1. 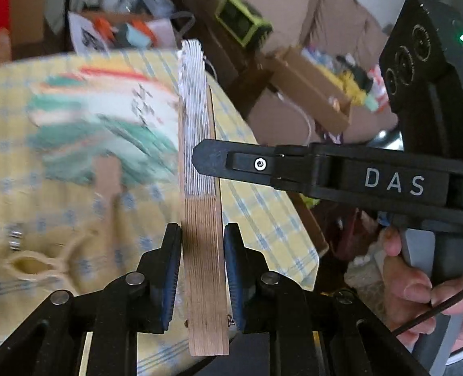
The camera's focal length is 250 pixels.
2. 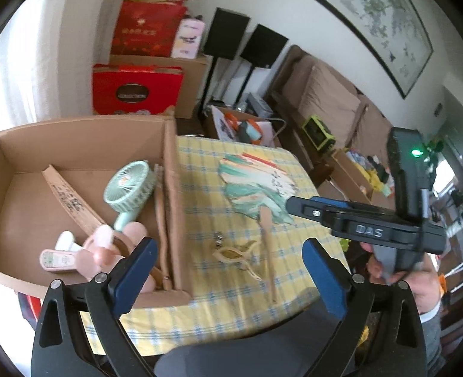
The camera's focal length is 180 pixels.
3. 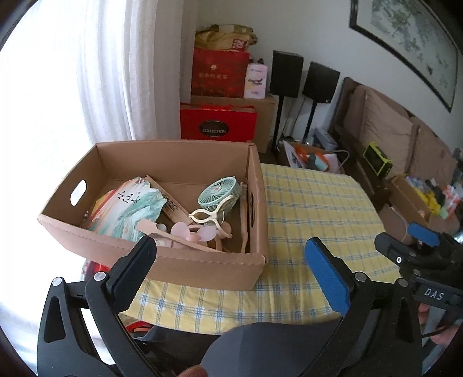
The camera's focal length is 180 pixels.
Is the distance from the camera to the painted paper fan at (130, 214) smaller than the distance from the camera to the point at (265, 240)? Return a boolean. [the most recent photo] false
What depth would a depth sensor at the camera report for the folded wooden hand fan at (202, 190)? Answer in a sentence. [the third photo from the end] From where the picture was taken, the folded wooden hand fan at (202, 190) is about 127 mm away.
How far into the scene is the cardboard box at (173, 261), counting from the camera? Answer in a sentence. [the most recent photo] The cardboard box at (173, 261) has a depth from the camera of 173 mm.
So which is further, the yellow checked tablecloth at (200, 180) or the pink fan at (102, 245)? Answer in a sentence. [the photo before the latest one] Between the yellow checked tablecloth at (200, 180) and the pink fan at (102, 245), the more distant from the lens is the yellow checked tablecloth.
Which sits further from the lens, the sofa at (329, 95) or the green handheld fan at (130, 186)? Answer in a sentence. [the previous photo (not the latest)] Of the green handheld fan at (130, 186) and the sofa at (329, 95), the one with the larger depth is the sofa.
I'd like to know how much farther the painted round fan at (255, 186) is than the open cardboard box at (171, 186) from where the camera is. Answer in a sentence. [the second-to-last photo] The painted round fan at (255, 186) sits deeper in the scene than the open cardboard box at (171, 186), by 211 mm.
